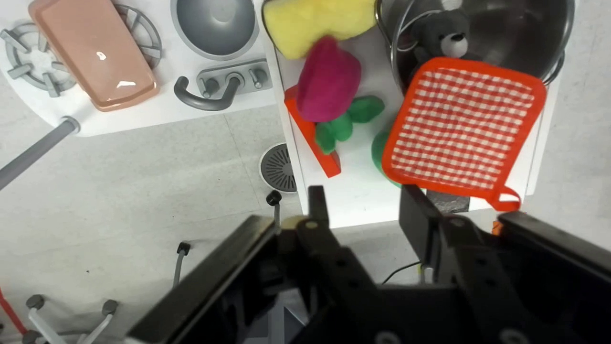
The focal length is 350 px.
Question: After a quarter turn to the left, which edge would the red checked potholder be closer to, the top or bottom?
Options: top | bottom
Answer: top

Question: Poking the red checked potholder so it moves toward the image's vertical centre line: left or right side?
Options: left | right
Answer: right

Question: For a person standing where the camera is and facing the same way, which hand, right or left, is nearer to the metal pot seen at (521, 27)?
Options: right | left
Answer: right

